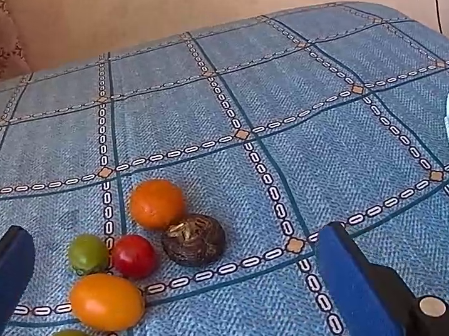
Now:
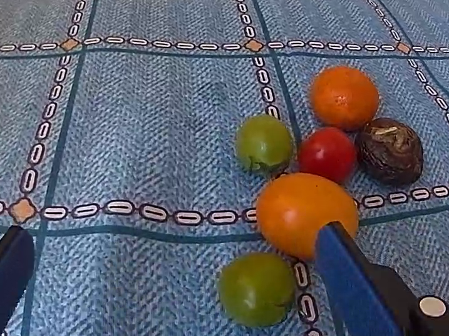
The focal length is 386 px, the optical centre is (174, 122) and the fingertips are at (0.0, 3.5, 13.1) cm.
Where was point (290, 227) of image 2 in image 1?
[85, 311]
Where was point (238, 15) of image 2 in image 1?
[98, 148]
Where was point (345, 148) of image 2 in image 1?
[141, 247]
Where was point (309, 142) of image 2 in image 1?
[116, 247]
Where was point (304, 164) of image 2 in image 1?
[115, 265]
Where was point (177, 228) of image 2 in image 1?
[34, 318]
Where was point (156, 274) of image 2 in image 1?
out of view
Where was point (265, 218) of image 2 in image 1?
[73, 307]
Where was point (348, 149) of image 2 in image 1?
[145, 248]
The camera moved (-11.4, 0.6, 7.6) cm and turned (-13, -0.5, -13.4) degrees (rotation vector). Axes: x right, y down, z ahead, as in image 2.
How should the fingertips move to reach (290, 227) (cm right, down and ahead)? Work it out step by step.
In image 1: (85, 311)
Lens distortion: too large to triangulate
Estimated depth ≈ 14.2 cm
Right of the camera ≈ 4.5 cm
Down from the camera ≈ 4.1 cm
From the fingertips = (right, down, depth) - fingertips = (4.5, 4.1, 14.2) - (0.0, 3.5, 13.1) = (4.5, 0.6, 1.1) cm
Is that point where the fingertips would close? maybe
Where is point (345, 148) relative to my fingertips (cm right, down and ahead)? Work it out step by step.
In image 1: (141, 247)
Lens distortion: too large to triangulate
Estimated depth ≈ 17.3 cm
Right of the camera ≈ 8.2 cm
Down from the camera ≈ 1.3 cm
From the fingertips = (right, down, depth) - fingertips = (8.2, 1.3, 17.3) - (0.0, 3.5, 13.1) = (8.2, -2.2, 4.2) cm
Is that point where the fingertips would close? no
